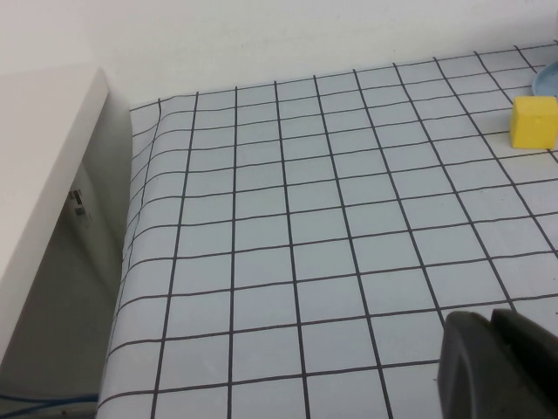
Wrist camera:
hey which is further back, the spot at column 21, row 17 or the spot at column 478, row 393
Of the spot at column 21, row 17 and the spot at column 478, row 393, the one sitting further away is the spot at column 21, row 17.

ok so the checked tablecloth seen at column 305, row 219 and the spot at column 164, row 380, which one is further away from the camera in this shot
Between the checked tablecloth seen at column 305, row 219 and the spot at column 164, row 380, the object deeper in the scene is the checked tablecloth seen at column 305, row 219.

What's nearer the camera in this picture, the spot at column 226, row 317 or the spot at column 97, row 289?
Checking the spot at column 226, row 317 against the spot at column 97, row 289, the one with less depth is the spot at column 226, row 317.

How far is the spot at column 57, row 345 from me, looking through this camera (metres)?
The spot at column 57, row 345 sits 0.872 metres from the camera.

1.2 metres — is the spot at column 127, row 233 closer than that to the camera? Answer yes or no.
yes

